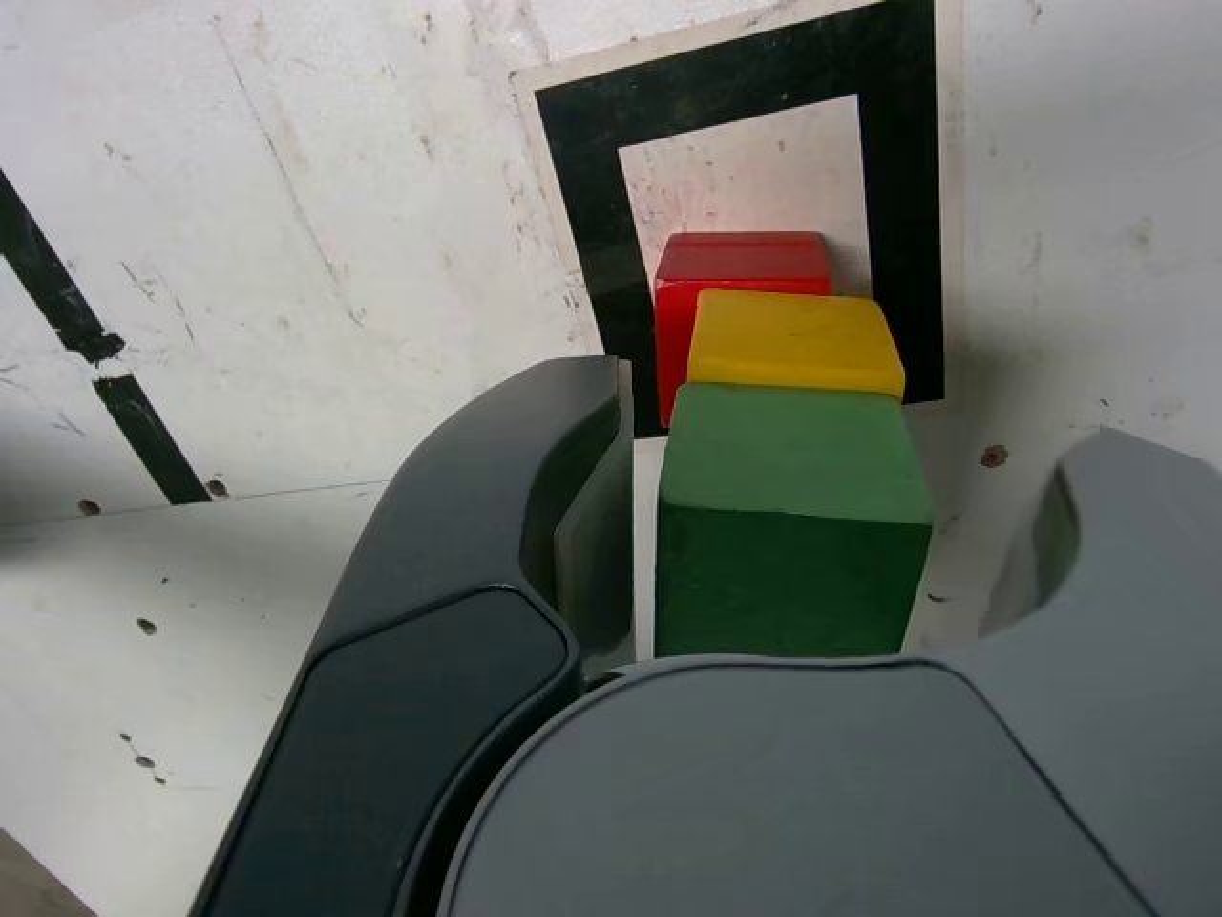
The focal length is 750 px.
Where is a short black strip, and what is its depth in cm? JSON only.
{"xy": [125, 400], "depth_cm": 27.1}
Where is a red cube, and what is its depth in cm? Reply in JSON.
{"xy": [774, 262], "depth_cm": 18.0}
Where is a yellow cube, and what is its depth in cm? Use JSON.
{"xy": [757, 339], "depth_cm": 14.5}
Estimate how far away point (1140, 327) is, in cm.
20.0
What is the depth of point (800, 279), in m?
0.171
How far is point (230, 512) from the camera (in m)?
0.294
